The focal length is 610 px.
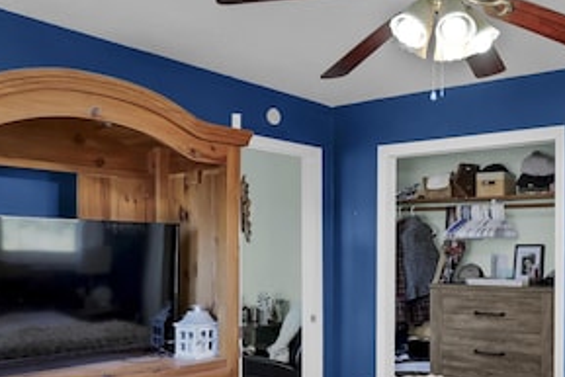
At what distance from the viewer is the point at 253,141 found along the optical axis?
13.0 feet

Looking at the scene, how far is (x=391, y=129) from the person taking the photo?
4172 mm

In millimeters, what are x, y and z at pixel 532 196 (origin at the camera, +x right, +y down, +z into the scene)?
(1771, 46, 4060)

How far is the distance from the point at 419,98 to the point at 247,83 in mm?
1118

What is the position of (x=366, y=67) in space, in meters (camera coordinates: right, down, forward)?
(0.50, -0.69, 3.53)

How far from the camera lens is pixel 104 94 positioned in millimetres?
2657

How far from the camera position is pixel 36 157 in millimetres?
3102

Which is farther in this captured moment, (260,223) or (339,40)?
(260,223)

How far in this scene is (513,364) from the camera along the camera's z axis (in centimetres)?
359

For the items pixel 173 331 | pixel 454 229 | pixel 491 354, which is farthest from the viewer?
pixel 454 229

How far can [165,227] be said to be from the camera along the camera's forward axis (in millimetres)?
3172

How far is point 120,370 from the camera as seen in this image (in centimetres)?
277

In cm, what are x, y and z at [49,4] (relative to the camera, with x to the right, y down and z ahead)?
(-94, -77, 293)

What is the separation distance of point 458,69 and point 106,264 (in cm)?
216

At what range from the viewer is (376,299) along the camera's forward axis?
4.15m

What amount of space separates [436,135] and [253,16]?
5.22ft

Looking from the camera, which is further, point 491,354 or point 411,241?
point 411,241

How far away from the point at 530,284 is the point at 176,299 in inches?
88.5

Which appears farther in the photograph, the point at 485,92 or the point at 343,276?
the point at 343,276

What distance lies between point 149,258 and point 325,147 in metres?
1.78

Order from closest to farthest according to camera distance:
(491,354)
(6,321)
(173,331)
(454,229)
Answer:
(6,321) → (173,331) → (491,354) → (454,229)

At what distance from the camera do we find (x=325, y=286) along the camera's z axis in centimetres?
435

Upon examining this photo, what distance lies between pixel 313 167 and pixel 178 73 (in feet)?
3.94
